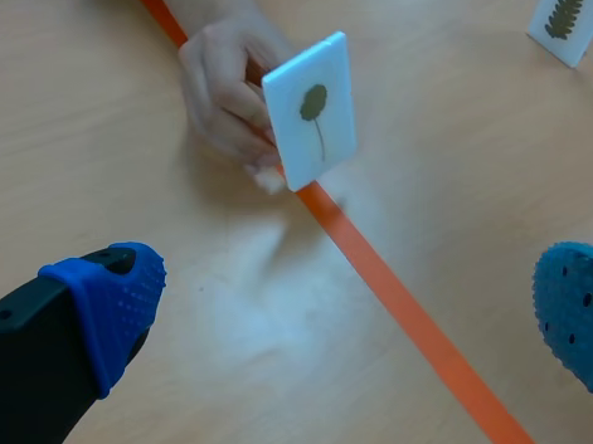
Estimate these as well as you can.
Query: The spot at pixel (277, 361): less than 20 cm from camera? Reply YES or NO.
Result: NO
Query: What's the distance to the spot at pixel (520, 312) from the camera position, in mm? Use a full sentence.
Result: Relative to the camera, the spot at pixel (520, 312) sits at a depth of 302 mm.
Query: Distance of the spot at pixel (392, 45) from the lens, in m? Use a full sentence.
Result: Looking through the camera, the spot at pixel (392, 45) is about 0.446 m away.
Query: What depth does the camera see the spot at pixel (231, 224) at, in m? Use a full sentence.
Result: The distance from the camera to the spot at pixel (231, 224) is 0.327 m.
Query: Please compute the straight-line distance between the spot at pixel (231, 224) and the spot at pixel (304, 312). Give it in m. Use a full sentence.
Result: The spot at pixel (304, 312) lies at a distance from the spot at pixel (231, 224) of about 0.078 m.
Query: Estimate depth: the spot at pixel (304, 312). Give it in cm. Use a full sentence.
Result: The range from the camera to the spot at pixel (304, 312) is 29.4 cm.
